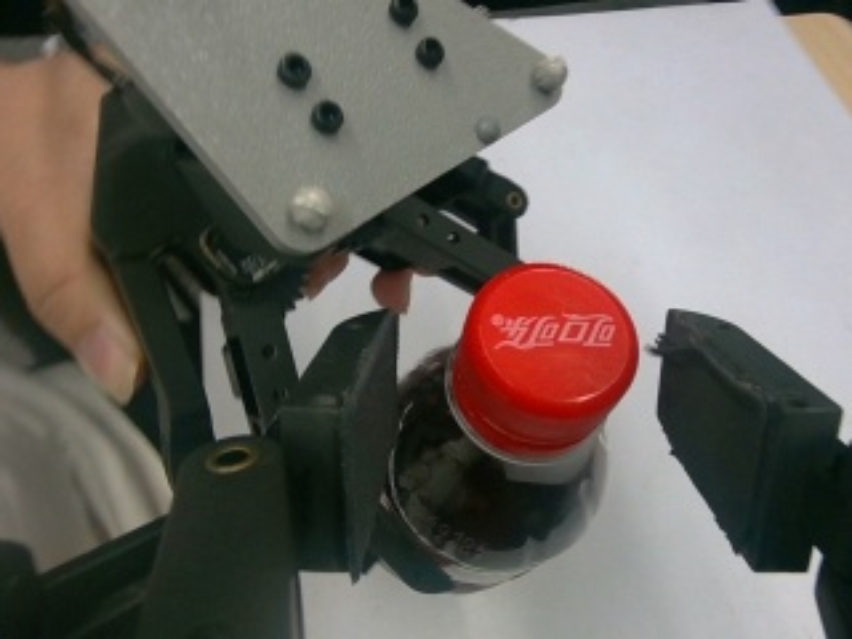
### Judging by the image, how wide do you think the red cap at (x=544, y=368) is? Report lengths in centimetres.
3.0 centimetres

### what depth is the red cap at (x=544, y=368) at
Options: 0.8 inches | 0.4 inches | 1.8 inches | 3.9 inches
3.9 inches

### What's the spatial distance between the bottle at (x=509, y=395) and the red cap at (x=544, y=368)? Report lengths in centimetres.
0.8 centimetres

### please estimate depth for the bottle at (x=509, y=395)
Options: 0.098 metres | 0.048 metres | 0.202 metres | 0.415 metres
0.098 metres

